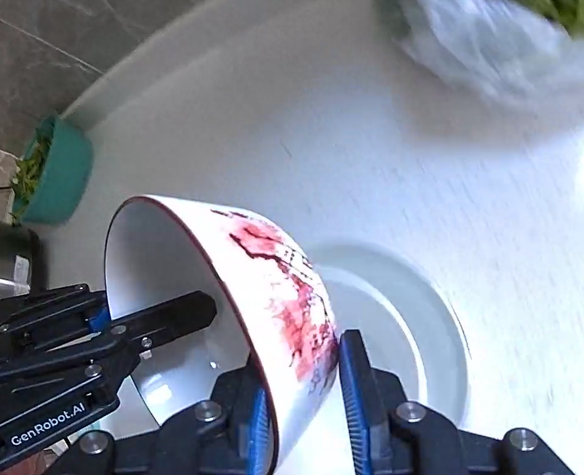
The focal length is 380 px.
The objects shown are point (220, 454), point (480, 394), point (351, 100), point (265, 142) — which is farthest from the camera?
point (265, 142)

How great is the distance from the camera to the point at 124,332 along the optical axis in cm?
12.2

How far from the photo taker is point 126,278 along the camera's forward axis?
0.498 ft

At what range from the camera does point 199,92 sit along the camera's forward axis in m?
0.417

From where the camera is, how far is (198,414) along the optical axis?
2.99 inches

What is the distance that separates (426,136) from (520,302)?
0.127 metres

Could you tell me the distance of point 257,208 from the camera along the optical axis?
31.2 centimetres

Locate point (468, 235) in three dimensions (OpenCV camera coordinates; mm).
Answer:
(107, -1, 210)

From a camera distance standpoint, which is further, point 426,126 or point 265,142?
point 265,142

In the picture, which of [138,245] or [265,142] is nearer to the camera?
[138,245]

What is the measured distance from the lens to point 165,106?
0.454 metres

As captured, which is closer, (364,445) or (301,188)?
(364,445)

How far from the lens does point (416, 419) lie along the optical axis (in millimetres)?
73

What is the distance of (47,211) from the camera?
513mm

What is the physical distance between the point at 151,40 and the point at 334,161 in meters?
0.323

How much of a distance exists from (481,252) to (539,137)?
8.6cm

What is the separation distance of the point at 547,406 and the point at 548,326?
0.150 ft

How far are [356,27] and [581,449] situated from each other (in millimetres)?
366

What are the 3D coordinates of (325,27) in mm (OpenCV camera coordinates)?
(31, -206, 326)

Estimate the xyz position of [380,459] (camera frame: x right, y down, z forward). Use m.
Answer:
(0.017, 0.045, 0.065)

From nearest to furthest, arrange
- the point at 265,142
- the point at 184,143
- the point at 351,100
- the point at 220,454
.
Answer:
the point at 220,454 < the point at 351,100 < the point at 265,142 < the point at 184,143

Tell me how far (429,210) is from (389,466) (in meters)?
0.189

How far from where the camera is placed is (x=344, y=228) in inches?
10.28
